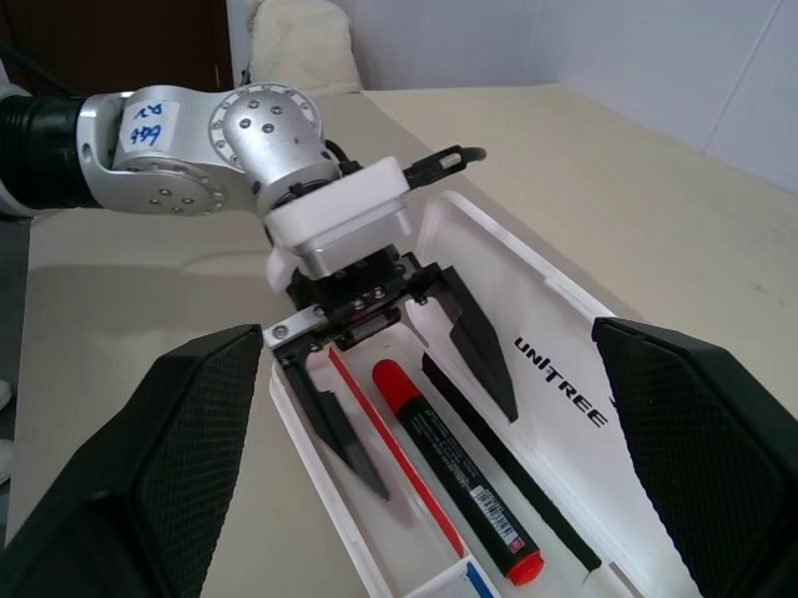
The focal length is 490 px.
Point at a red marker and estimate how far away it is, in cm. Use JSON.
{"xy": [496, 528], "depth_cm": 23.1}
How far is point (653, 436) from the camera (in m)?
0.081
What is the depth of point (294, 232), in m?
0.181
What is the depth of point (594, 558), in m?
0.236
